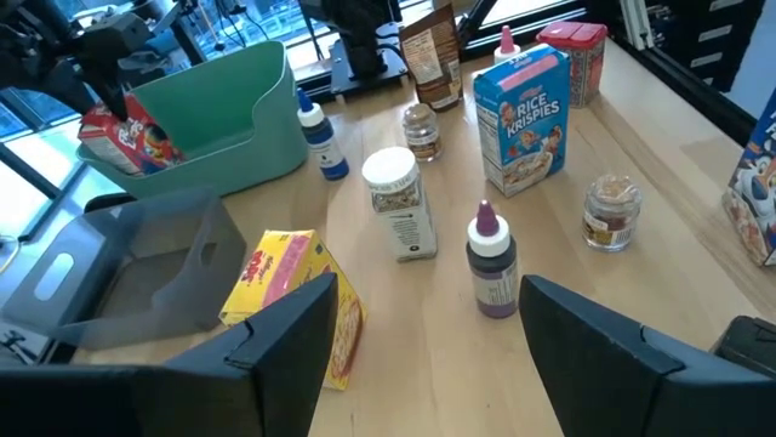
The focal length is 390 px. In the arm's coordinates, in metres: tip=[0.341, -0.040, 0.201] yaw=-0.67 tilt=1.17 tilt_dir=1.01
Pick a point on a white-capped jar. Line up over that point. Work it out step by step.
White-capped jar: pixel (398, 200)
Where the gripper would land: below the picture
Error right in the picture ≈ -0.035 m
Error up in the picture ≈ 0.183 m
Picture right, in the arm's axes = (cos(yaw), sin(yaw)) = (cos(-0.67), sin(-0.67)) = (0.784, -0.621)
Picture up, in the arm's axes = (-sin(yaw), cos(yaw)) = (0.621, 0.784)
Move = error right × picture right + error up × picture up = -0.035 × (0.784, -0.621) + 0.183 × (0.621, 0.784) = (0.086, 0.165) m
Goal = tip + move = (0.341, -0.040) + (0.086, 0.165) = (0.427, 0.125) m
Distance to move = √(0.086² + 0.165²) = 0.186 m
Lined up already (within 0.02 m)? 0.186 ≥ 0.02, so no
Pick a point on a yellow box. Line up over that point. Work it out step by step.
Yellow box: pixel (268, 270)
Where the gripper would land: below the picture
Error right in the picture ≈ -0.114 m
Error up in the picture ≈ 0.096 m
Picture right, in the arm's axes = (cos(yaw), sin(yaw)) = (cos(-0.67), sin(-0.67)) = (0.784, -0.621)
Picture up, in the arm's axes = (-sin(yaw), cos(yaw)) = (0.621, 0.784)
Move = error right × picture right + error up × picture up = -0.114 × (0.784, -0.621) + 0.096 × (0.621, 0.784) = (-0.030, 0.146) m
Goal = tip + move = (0.341, -0.040) + (-0.030, 0.146) = (0.311, 0.106) m
Distance to move = √((-0.030)² + 0.146²) = 0.149 m
Lined up already (within 0.02 m)? 0.149 ≥ 0.02, so no
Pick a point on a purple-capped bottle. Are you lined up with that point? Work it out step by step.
Purple-capped bottle: pixel (491, 260)
Where the gripper would land: below the picture
Error right in the picture ≈ 0.028 m
Error up in the picture ≈ 0.111 m
Picture right, in the arm's axes = (cos(yaw), sin(yaw)) = (cos(-0.67), sin(-0.67)) = (0.784, -0.621)
Picture up, in the arm's axes = (-sin(yaw), cos(yaw)) = (0.621, 0.784)
Move = error right × picture right + error up × picture up = 0.028 × (0.784, -0.621) + 0.111 × (0.621, 0.784) = (0.091, 0.070) m
Goal = tip + move = (0.341, -0.040) + (0.091, 0.070) = (0.432, 0.030) m
Distance to move = √(0.091² + 0.070²) = 0.115 m
Lined up (within 0.02 m)? 0.115 ≥ 0.02, so no
